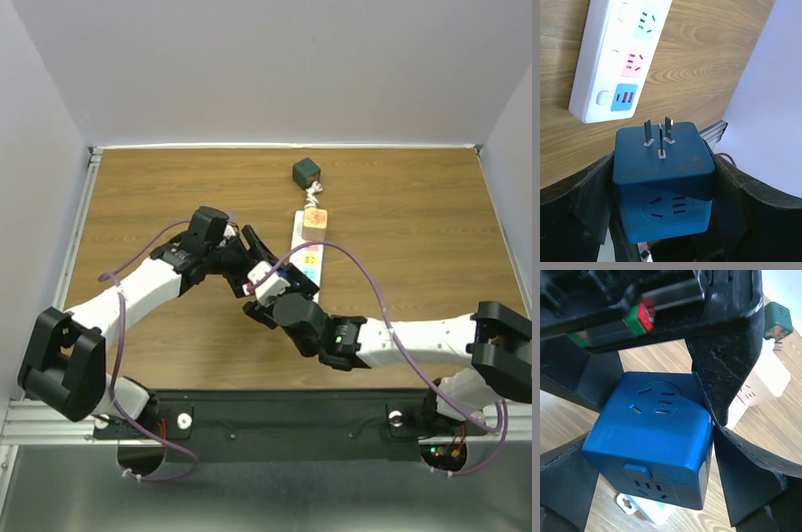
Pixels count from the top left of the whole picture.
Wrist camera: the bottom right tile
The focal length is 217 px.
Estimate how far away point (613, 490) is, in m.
0.245
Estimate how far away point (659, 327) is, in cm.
6.5
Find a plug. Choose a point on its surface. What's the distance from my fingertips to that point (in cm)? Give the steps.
Where the fingertips would meet: at (658, 430), depth ~ 14.9 cm
Plug: at (654, 439), depth ~ 9.8 cm
Ahead = object depth - fingertip depth = 9.8 - 14.9 = -5.1 cm
Right of the fingertips ~ 0.0 cm
Down from the fingertips ~ -0.2 cm
Distance = sqrt(ahead**2 + right**2 + down**2) = sqrt((-5.1)**2 + 0.0**2 + (-0.2)**2) = 5.1 cm
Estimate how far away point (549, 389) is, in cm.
11.1
